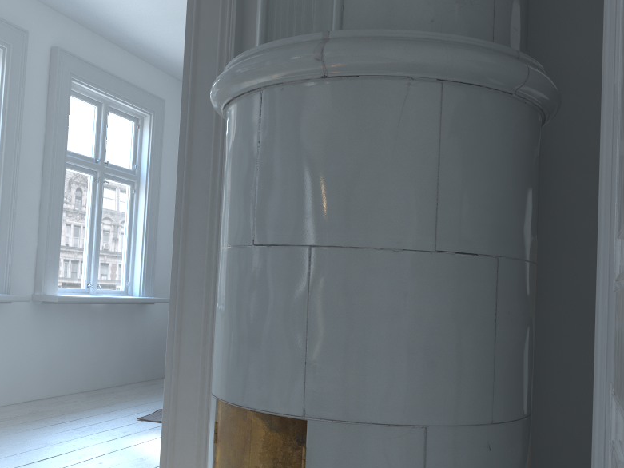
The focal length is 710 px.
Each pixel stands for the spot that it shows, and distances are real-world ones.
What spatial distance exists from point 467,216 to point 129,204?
516cm

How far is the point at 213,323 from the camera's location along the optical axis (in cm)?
201

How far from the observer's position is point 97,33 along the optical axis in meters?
5.57

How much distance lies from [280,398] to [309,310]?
6.9 inches

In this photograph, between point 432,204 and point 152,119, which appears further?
point 152,119

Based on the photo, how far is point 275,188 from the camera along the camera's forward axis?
1362 mm

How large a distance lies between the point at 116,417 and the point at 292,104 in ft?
12.0

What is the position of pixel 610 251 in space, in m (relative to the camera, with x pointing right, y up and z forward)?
(0.40, -0.02, 0.96)

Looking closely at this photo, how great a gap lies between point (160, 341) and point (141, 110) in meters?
2.09

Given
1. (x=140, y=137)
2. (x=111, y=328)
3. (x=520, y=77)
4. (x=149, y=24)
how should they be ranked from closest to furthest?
(x=520, y=77) < (x=149, y=24) < (x=111, y=328) < (x=140, y=137)

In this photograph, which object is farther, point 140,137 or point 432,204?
point 140,137

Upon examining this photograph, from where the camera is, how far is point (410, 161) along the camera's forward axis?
129cm

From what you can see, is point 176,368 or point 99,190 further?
point 99,190

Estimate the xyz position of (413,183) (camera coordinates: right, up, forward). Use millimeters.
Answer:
(183, 91, 1290)

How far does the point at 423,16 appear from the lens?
137cm

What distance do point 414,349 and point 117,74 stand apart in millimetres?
5131

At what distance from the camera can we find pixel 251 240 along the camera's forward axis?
1396 mm

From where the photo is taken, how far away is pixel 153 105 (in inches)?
245

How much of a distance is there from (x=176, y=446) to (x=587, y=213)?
1.28m

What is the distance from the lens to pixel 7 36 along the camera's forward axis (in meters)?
4.62

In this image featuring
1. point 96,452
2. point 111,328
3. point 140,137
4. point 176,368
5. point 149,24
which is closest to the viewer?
point 176,368

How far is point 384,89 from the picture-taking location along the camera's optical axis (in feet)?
4.28

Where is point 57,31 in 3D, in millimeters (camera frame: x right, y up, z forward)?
(-1855, 1472, 5154)
